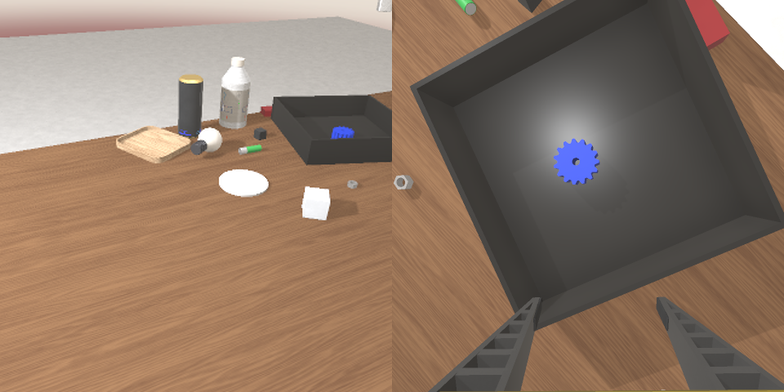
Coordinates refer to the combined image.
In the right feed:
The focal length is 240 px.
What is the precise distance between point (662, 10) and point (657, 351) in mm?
356

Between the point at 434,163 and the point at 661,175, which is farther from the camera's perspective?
the point at 434,163

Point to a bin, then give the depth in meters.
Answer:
[643,136], 0.264 meters

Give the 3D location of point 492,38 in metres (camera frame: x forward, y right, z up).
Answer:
(0.276, -0.108, 0.180)

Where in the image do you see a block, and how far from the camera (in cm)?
(708, 22), 24.1 cm

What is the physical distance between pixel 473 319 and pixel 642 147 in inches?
11.13

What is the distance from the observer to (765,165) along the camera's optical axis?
10.12 inches

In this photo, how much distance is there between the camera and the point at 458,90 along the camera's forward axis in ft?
0.84

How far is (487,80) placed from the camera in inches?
10.32

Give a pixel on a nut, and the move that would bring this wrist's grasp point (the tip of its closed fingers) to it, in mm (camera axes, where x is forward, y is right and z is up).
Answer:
[400, 179], offset (121, -231, 93)

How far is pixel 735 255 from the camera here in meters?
0.26

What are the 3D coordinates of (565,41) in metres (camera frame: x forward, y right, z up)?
(0.257, -0.024, 0.164)

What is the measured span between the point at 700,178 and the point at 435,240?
31.4cm

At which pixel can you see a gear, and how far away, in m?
[569,161], 0.249 m

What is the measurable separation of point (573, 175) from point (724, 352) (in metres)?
0.18

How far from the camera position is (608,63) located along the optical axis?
26.4 cm

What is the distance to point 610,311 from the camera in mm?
278

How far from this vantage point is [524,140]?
0.903 feet

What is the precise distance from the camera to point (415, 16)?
28.3cm
